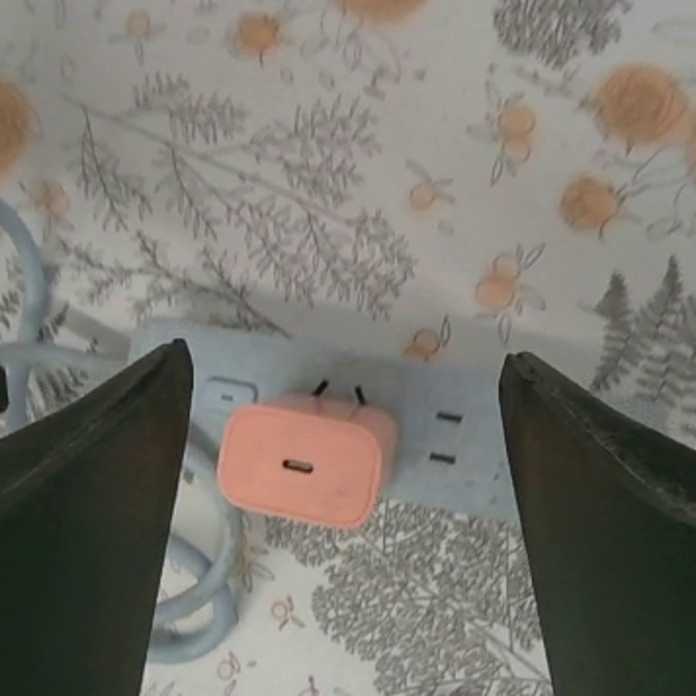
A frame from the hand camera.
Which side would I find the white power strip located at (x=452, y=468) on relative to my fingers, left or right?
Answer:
That's right.
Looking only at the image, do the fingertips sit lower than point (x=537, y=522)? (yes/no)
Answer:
No.
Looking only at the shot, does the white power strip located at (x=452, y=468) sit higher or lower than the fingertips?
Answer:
The white power strip located at (x=452, y=468) is lower in the shot.
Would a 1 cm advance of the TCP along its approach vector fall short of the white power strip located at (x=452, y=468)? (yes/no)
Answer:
yes
